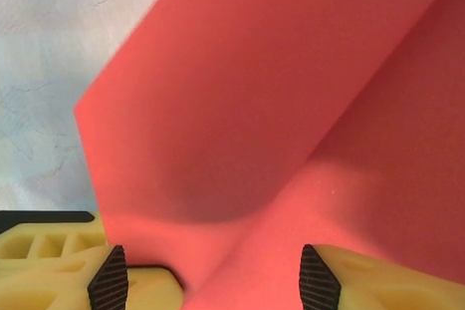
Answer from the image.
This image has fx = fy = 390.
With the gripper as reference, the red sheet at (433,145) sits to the right.
